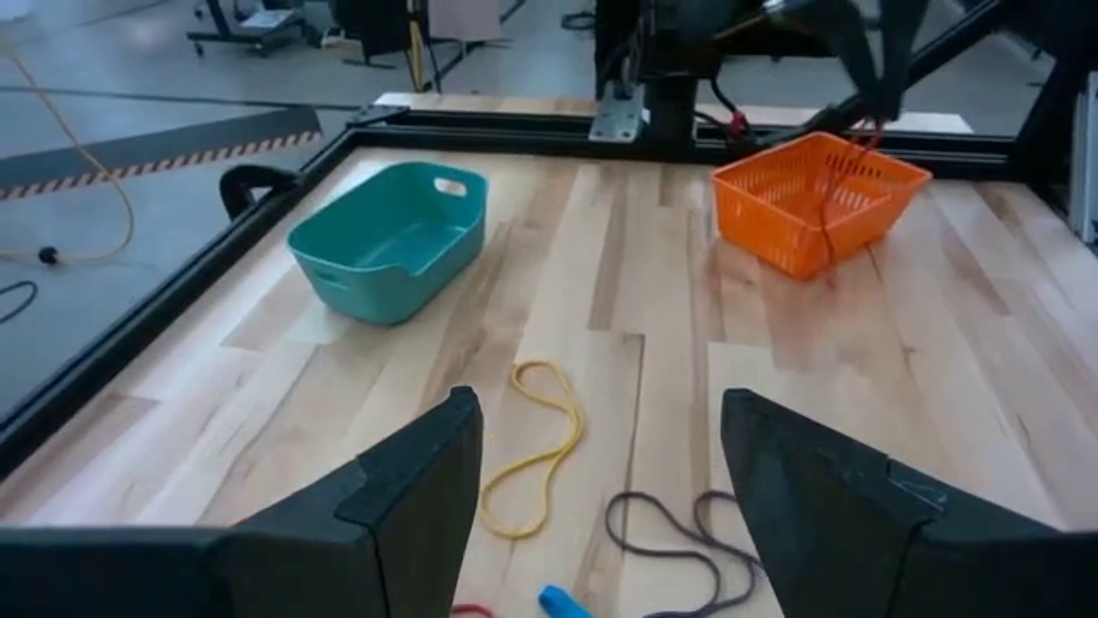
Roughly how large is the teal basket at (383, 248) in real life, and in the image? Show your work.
Real size ≈ 16.5 cm
Opposite edges: (318, 295), (486, 182)
Apparent size = √((486 − 318)² + (295 − 182)²) = 202 px
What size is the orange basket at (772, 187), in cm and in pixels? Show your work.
Real size ≈ 16.5 cm
Opposite edges: (726, 239), (912, 164)
Apparent size = √((912 − 726)² + (239 − 164)²) = 201 px
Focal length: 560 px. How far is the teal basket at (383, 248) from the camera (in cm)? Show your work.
Depth = focal length × real size ÷ apparent size = 560 × 16.5 ÷ 202 = 45.7 cm
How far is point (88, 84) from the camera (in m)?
3.60
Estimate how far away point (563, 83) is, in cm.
318.8
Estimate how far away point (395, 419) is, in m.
0.35
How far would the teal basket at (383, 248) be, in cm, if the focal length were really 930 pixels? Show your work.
Depth = focal length × real size ÷ apparent size = 930 × 16.5 ÷ 202 = 76.0 cm
